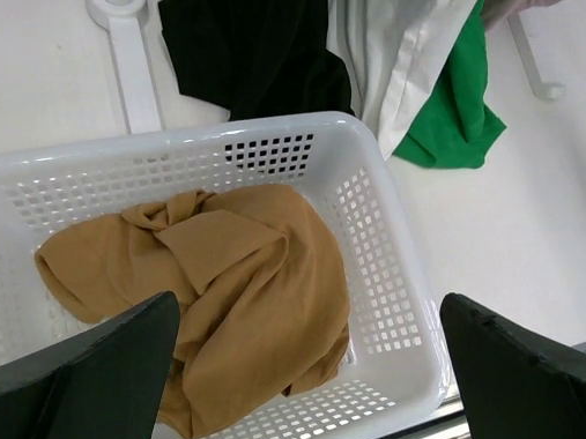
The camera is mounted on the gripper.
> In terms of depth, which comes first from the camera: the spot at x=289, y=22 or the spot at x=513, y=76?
The spot at x=289, y=22 is the nearer one.
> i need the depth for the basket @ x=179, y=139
Looks like 359 millimetres.
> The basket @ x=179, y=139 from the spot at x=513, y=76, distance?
Just about 477 millimetres.
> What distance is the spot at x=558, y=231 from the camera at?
Close to 541 millimetres.
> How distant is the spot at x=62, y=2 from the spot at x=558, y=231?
It's about 623 millimetres.
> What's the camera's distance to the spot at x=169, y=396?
I'd estimate 362 millimetres.
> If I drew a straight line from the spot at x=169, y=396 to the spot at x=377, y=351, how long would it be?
Roughly 187 millimetres.
